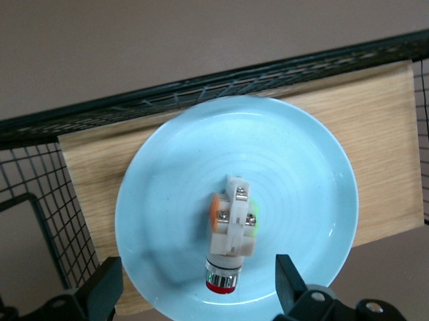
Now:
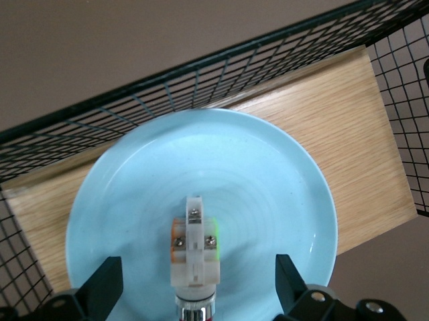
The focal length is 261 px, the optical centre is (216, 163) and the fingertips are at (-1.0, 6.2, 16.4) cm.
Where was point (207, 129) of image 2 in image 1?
[257, 116]
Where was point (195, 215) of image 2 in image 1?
[241, 193]
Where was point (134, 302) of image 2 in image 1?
[164, 263]
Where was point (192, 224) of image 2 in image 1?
[238, 201]
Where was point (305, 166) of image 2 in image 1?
[339, 165]
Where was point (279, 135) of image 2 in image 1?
[323, 132]
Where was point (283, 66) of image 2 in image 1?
[335, 71]
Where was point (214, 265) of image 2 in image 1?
[250, 240]
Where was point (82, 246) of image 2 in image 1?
[127, 205]
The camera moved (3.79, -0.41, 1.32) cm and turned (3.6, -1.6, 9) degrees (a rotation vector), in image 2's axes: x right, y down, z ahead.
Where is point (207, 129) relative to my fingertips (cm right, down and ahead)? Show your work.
Same point in image 1: (257, 116)
Lens distortion: small
Without the rotation = (257, 116) rotated by (-3.6, 1.6, -9) degrees = (257, 126)
Shift in x = 257 − 207 = 50 px
Pixels from centre = 257 − 216 = 41 px
Depth = (focal length × move right − pixels from centre × move ahead) / shift = (261 × 3.79 − 41 × 1.32) / 50 = (989.19 − 54.12) / 50 = 935.07 / 50 = 18.7 cm
Right of the camera = (x − centre x) × depth / focal length = (207 − 216) × 18.7 / 261 = -0.6 cm
Down from the camera = (y − centre y) × depth / focal length = (129 − 163) × 18.7 / 261 = -2.4 cm
Offset = (right, down, depth) − fingertips = (-0.6, -2.4, 18.7) − (-1.0, 6.2, 16.4) = (0.4, -8.6, 2.3) cm
Between the fingers? no
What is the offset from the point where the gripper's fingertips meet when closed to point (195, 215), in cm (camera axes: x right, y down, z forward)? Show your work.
Same point in image 1: (241, 193)
Lens distortion: small
Without the rotation = (241, 193) rotated by (-3.6, 1.6, -9) degrees = (254, 205)
Shift in x = 254 − 195 = 59 px
Pixels from centre = 254 − 216 = 38 px
Depth = (focal length × move right − pixels from centre × move ahead) / shift = (261 × 3.79 − 38 × 1.32) / 59 = (989.19 − 50.16) / 59 = 939.03 / 59 = 15.9 cm
Right of the camera = (x − centre x) × depth / focal length = (195 − 216) × 15.9 / 261 = -1.3 cm
Down from the camera = (y − centre y) × depth / focal length = (215 − 163) × 15.9 / 261 = 3.2 cm
Offset = (right, down, depth) − fingertips = (-1.3, 3.2, 15.9) − (-1.0, 6.2, 16.4) = (-0.3, -3.0, -0.5) cm
Between the fingers? no
